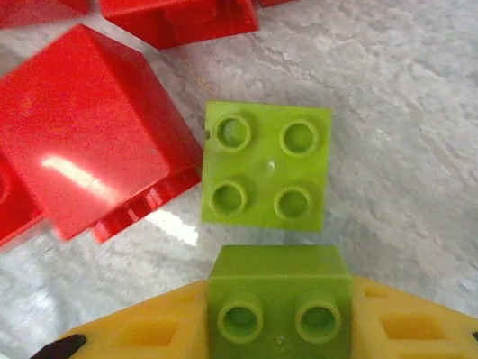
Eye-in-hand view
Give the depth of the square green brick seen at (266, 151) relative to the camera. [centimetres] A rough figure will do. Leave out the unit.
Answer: 9
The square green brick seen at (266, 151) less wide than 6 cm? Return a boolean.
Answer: True
